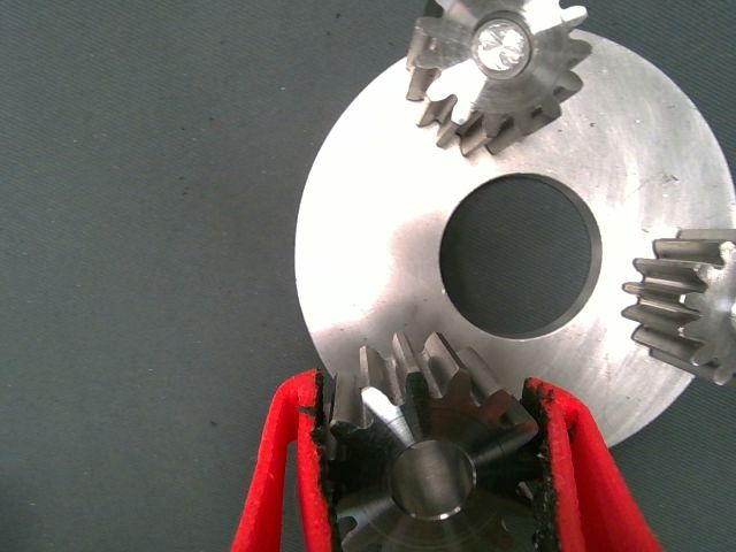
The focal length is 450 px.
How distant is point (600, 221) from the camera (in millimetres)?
145

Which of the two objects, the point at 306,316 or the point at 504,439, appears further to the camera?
the point at 306,316

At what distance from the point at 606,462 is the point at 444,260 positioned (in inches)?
3.29

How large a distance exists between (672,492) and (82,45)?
0.252 m

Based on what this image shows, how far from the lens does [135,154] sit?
0.469ft

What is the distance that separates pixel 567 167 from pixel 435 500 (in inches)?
4.38

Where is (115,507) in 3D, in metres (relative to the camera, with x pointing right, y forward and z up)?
(-0.091, 0.155, -0.079)

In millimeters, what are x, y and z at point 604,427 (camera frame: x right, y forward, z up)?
(77, 150, -49)

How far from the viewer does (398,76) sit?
0.139 metres

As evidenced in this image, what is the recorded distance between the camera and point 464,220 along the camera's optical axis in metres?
0.147

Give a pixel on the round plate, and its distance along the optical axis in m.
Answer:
(380, 265), 0.143 m

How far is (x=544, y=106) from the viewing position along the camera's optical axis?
11.3cm

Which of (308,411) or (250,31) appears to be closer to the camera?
(308,411)

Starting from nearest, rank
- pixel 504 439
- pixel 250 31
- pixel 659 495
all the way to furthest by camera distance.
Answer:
1. pixel 504 439
2. pixel 250 31
3. pixel 659 495

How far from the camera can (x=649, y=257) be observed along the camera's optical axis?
145mm

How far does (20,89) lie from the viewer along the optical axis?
0.140 m

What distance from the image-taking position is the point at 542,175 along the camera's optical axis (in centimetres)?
14.4

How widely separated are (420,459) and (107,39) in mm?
155
